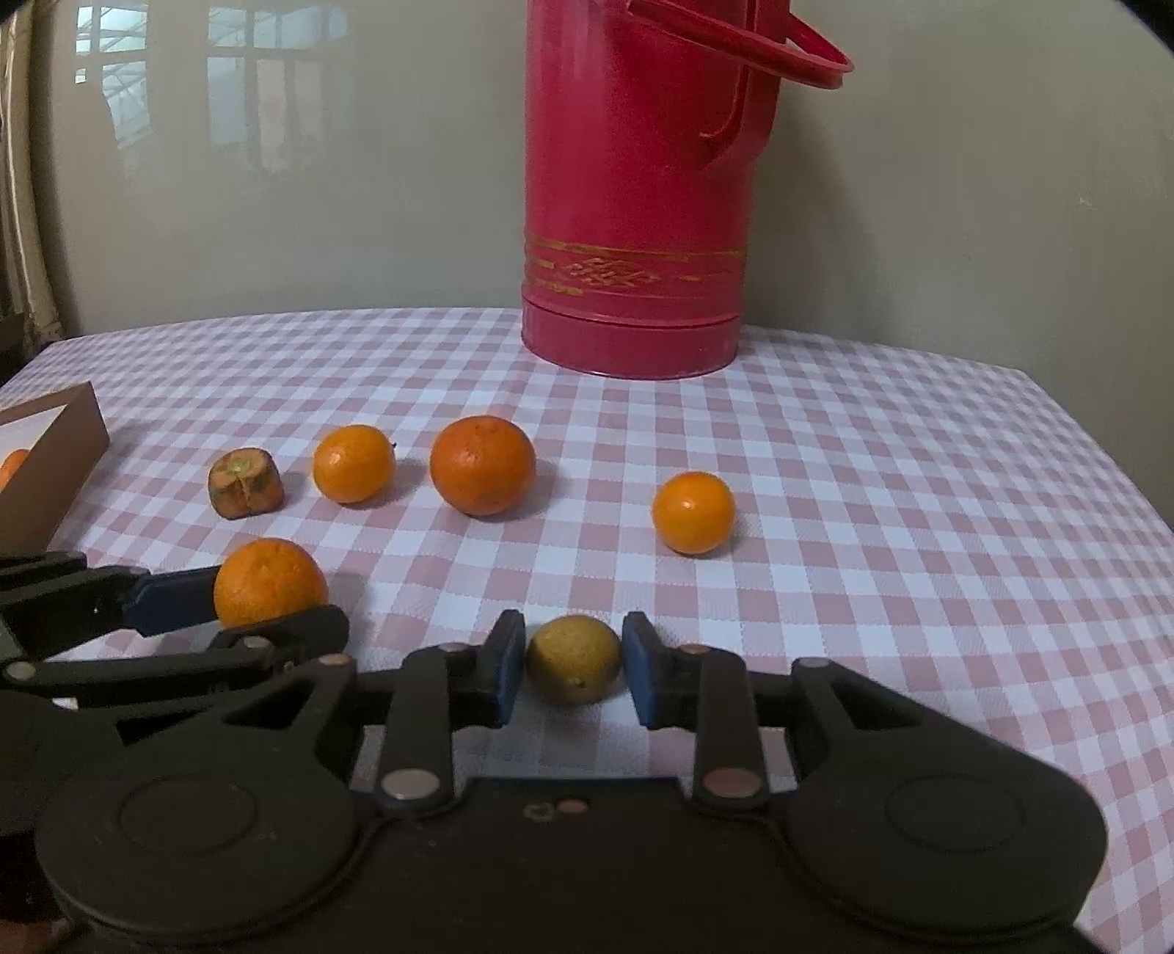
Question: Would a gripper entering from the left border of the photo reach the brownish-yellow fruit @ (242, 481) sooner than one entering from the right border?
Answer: yes

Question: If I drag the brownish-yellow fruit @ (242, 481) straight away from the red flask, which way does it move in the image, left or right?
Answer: left

